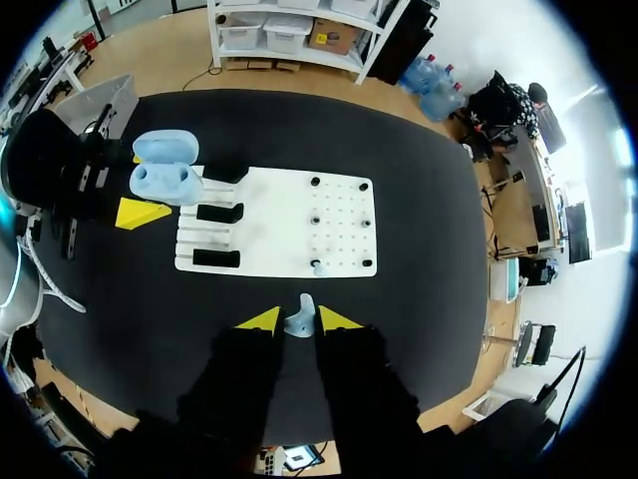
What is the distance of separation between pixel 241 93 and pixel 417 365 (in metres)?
0.622

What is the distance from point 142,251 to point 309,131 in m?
0.341

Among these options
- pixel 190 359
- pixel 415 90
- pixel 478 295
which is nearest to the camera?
pixel 190 359

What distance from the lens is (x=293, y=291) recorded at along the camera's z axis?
11.29 inches

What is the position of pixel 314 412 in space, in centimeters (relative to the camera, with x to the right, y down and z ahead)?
(1.3, 29.8, 25.5)

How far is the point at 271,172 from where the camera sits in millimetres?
304

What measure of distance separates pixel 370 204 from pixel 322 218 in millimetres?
86

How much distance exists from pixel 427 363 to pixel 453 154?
0.489m

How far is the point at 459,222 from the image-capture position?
376 mm

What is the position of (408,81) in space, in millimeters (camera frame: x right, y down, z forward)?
(910, -1361, 1365)

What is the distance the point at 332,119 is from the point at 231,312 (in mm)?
368

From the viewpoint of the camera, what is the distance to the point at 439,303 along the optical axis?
33.1 centimetres

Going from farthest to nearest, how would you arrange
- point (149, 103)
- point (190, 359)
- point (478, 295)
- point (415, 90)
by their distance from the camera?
1. point (415, 90)
2. point (478, 295)
3. point (149, 103)
4. point (190, 359)

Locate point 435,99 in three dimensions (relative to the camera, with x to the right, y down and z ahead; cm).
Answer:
(108.3, -112.9, 126.7)

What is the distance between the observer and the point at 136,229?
9.92 inches

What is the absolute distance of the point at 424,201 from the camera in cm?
36.1

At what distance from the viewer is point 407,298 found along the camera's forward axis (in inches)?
12.55

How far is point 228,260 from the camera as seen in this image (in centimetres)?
24.9

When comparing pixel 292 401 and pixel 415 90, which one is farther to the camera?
pixel 415 90

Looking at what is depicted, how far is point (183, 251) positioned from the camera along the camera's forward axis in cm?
25.8

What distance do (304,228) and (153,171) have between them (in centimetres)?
22.1

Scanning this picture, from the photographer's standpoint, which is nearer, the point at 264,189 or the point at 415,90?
the point at 264,189

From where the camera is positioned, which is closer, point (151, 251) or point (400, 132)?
point (151, 251)
